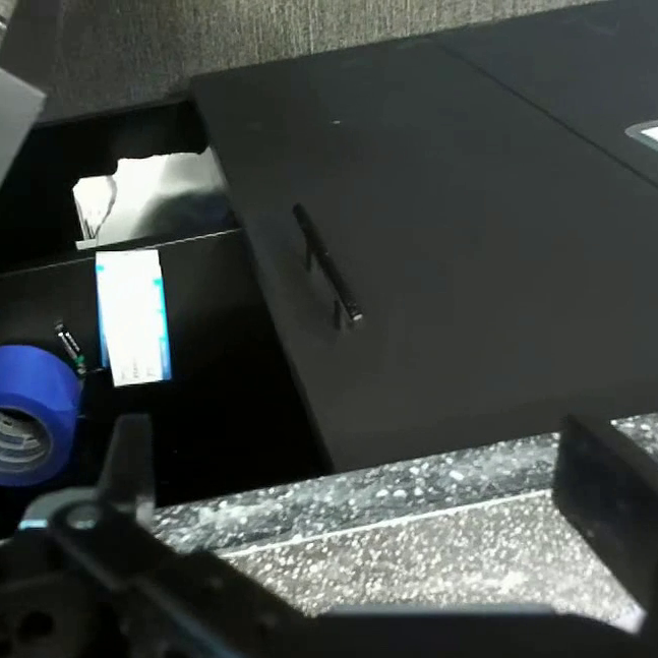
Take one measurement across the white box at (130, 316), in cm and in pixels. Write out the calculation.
Physical size ≈ 6.0 cm
Edge pixels: (98, 320), (166, 313)
Size in pixels = √((166 - 98)² + (320 - 313)²) = 68 px
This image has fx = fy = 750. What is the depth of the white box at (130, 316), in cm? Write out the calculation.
Distance from the camera = focal length · physical size / size in pixels = 750 · 6.0 / 68 = 66.2 cm
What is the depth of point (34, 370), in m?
0.681
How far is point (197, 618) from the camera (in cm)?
8.5
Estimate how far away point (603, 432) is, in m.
0.147
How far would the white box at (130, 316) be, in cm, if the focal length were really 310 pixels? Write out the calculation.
Distance from the camera = focal length · physical size / size in pixels = 310 · 6.0 / 68 = 27.4 cm
